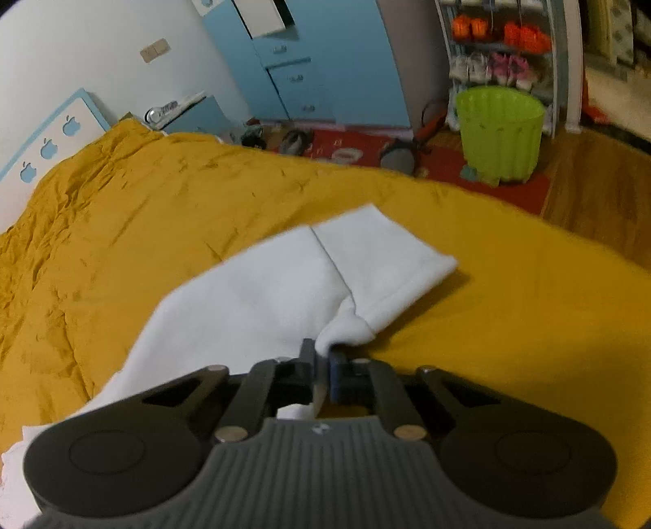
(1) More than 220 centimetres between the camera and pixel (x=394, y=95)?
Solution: No
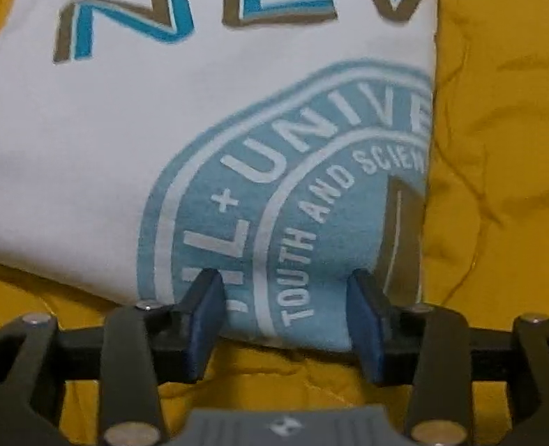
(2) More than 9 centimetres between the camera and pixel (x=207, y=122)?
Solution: Yes
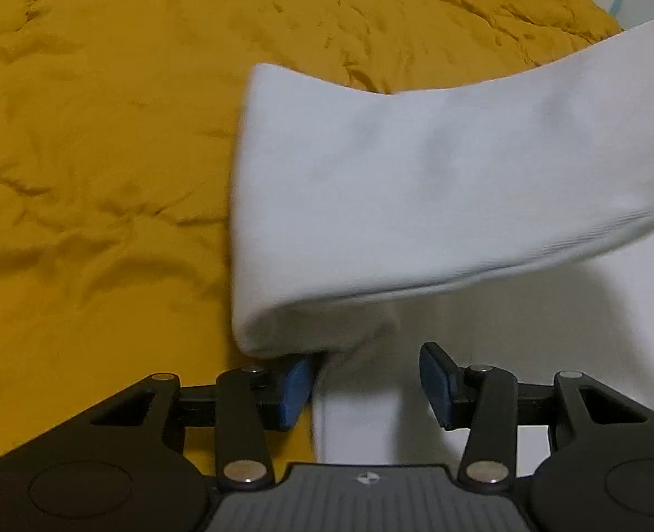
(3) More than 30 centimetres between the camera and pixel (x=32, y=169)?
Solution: No
